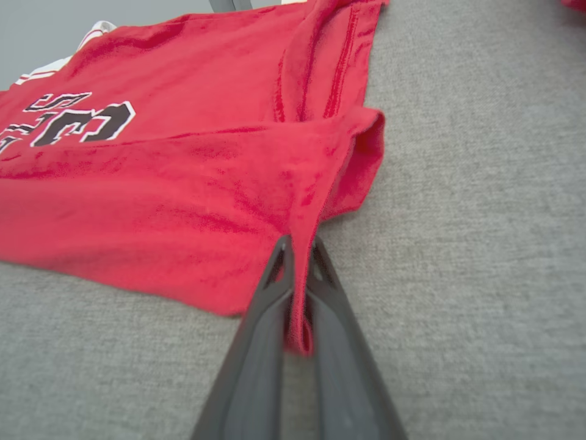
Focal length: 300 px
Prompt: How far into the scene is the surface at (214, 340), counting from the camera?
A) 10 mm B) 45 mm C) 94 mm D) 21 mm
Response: C

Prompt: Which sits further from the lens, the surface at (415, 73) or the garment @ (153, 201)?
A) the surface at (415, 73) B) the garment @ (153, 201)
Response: A

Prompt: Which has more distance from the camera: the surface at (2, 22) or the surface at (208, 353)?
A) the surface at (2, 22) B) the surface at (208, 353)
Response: A

